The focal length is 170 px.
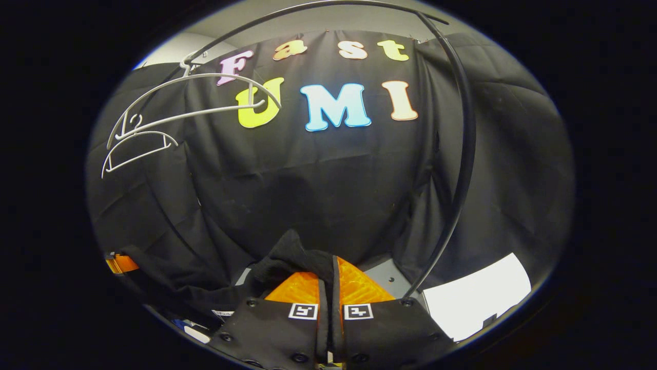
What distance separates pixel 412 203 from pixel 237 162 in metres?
1.171

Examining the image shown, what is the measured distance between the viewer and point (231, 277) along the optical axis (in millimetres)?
994

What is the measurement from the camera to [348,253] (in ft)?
3.530

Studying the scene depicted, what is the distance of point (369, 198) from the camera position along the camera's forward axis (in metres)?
0.938

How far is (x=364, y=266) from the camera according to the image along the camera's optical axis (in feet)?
3.795

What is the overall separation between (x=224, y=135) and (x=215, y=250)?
98.1cm

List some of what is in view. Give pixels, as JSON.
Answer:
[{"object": "clothes rail", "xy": [469, 128]}]

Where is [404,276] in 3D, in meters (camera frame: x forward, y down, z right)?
(1.003, 0.769, 0.581)

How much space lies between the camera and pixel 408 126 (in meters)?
0.860

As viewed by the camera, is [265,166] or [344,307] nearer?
[344,307]

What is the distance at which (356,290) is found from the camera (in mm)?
85

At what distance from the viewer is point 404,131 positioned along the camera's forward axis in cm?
86.6

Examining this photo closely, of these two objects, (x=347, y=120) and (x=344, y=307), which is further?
(x=347, y=120)

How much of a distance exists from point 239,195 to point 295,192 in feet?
1.210

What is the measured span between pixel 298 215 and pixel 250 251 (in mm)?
581

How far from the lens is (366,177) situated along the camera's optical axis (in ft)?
2.940

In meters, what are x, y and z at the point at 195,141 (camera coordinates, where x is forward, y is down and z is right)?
(0.763, -0.355, -0.883)

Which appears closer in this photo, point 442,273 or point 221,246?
point 442,273
